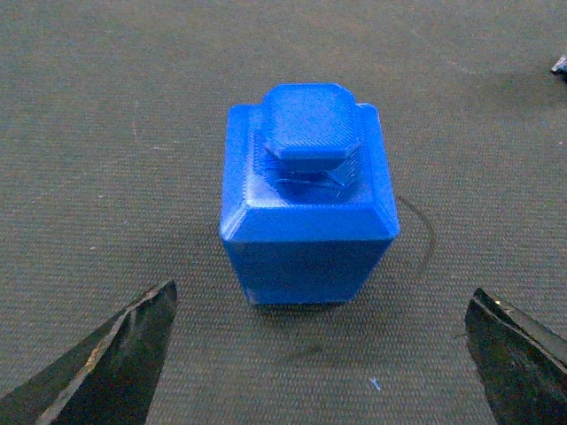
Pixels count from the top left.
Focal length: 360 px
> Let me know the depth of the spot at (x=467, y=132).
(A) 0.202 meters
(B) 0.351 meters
A
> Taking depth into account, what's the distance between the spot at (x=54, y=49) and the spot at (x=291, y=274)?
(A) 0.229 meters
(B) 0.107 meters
A
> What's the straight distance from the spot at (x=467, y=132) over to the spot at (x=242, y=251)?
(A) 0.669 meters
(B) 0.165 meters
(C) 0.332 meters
B
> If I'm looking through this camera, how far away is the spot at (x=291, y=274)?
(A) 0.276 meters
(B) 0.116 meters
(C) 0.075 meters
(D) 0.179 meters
B
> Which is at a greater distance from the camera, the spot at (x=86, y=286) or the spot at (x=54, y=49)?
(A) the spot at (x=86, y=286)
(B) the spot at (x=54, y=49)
B
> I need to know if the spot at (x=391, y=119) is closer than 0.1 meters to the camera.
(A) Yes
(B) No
B
